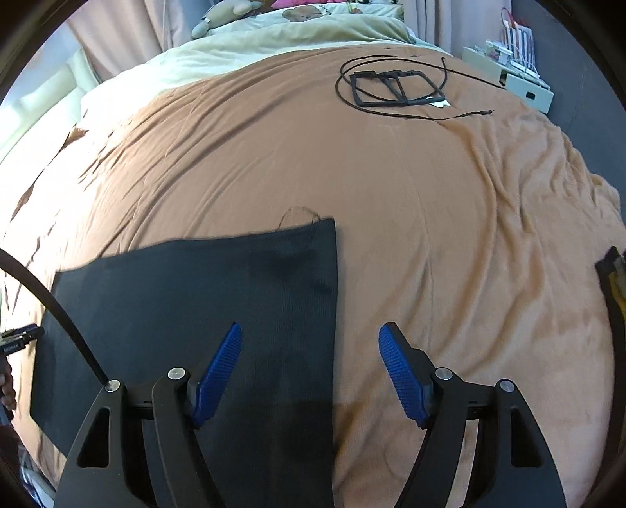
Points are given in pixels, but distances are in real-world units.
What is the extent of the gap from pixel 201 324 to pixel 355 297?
12.0cm

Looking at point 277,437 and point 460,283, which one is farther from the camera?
point 460,283

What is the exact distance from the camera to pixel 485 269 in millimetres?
170

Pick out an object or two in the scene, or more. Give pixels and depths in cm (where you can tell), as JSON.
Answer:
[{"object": "looped black cable", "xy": [395, 115]}, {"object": "pale blanket", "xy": [274, 43]}, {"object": "bedspread", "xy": [450, 235], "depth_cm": 19.4}]

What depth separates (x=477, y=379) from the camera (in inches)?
5.23

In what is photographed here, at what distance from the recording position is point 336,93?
334 mm

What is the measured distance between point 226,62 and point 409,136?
2.145 ft

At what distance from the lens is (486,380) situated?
5.13 inches

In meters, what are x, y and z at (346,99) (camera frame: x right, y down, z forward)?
(0.053, -0.264, 0.327)

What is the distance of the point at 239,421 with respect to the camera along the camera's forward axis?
0.446ft

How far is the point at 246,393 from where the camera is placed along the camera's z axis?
5.70 inches

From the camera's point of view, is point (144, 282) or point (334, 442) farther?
point (144, 282)

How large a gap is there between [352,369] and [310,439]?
55mm

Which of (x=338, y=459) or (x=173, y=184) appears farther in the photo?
(x=173, y=184)

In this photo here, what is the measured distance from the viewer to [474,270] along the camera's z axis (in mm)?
173

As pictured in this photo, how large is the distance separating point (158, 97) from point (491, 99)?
81.6 centimetres

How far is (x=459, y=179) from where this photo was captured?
0.23m

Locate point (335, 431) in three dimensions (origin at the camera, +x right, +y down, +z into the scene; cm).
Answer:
(1.4, 10.6, 13.2)
